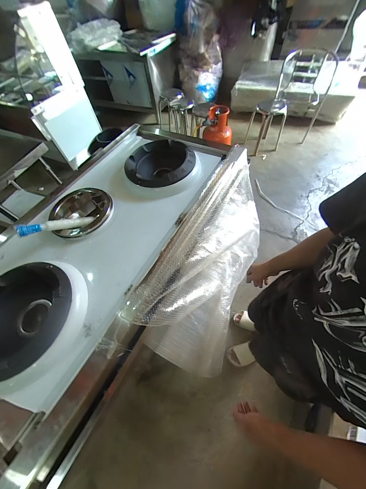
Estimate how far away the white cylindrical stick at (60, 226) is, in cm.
81.4
